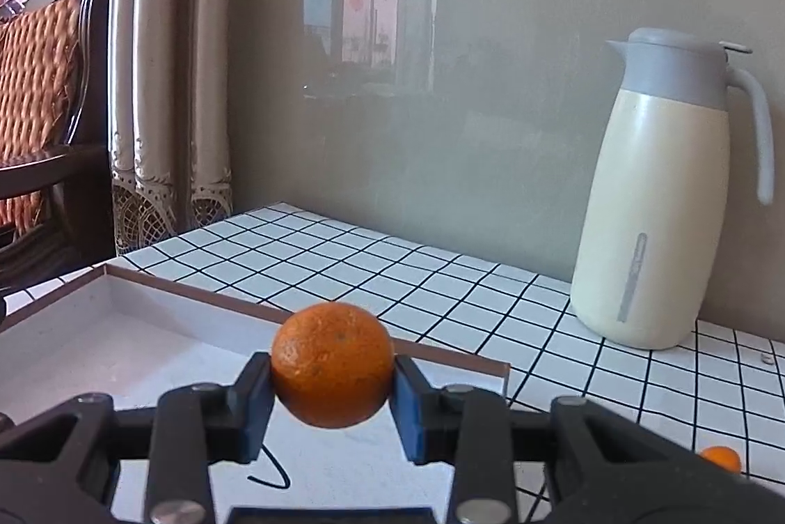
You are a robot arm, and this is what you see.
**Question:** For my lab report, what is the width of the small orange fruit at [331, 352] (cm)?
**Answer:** Approximately 3.1 cm.

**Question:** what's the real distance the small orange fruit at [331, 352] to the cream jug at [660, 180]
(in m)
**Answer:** Approximately 0.356 m.

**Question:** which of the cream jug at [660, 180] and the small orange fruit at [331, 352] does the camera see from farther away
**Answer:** The cream jug.

